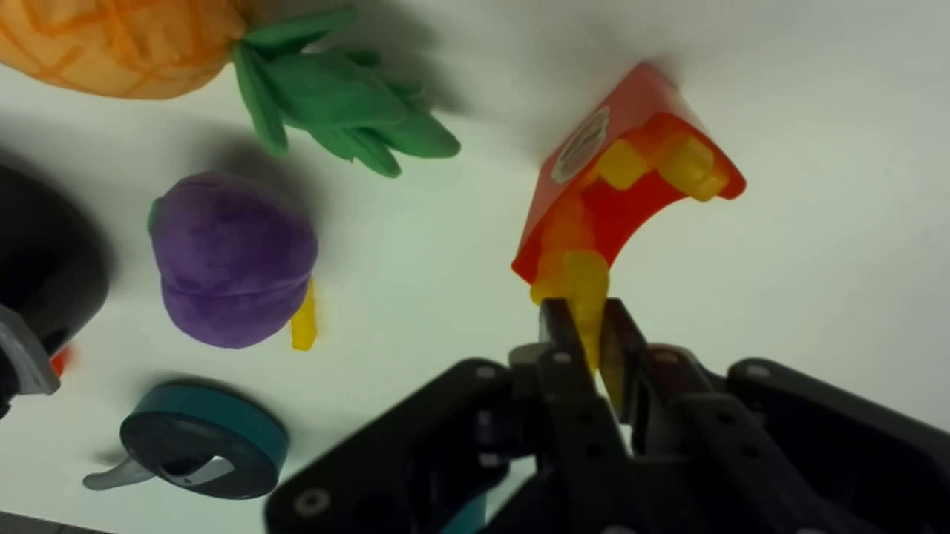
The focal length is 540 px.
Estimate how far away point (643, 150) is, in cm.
15.2
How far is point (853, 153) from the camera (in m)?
0.215
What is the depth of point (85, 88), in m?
0.161
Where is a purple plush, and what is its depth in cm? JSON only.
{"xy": [234, 260], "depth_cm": 22.0}
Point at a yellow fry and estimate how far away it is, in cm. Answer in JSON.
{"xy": [588, 274], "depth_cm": 16.1}
